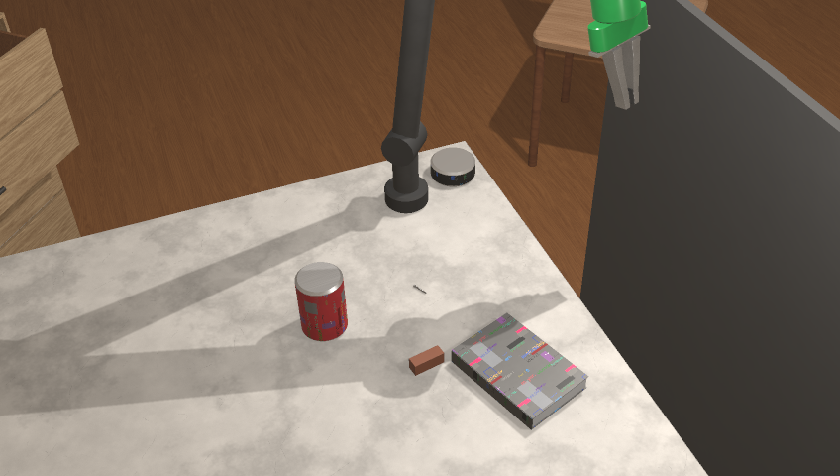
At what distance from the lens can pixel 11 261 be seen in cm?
166.2

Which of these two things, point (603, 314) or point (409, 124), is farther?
point (603, 314)

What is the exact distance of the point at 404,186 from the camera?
5.613ft

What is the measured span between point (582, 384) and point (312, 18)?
8.725 feet

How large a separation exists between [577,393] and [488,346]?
0.149m

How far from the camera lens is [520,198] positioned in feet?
9.532

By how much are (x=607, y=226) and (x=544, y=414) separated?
0.836m

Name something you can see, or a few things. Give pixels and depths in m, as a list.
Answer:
- book (519, 370): 1.423 m
- block (426, 360): 1.446 m

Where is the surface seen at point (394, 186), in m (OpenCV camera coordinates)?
(-0.046, -0.092, 1.726)

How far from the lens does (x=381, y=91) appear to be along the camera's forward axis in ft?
11.019

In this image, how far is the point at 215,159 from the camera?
308.5 cm

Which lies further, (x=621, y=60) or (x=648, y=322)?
(x=648, y=322)

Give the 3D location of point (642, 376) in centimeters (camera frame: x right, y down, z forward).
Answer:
(50.3, 31.2, 216.2)

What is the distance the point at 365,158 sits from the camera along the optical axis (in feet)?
10.083

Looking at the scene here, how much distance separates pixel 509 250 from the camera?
5.436ft

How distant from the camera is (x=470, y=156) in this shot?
1.802 meters

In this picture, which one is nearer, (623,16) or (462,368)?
(623,16)

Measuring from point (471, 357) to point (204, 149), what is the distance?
1914mm
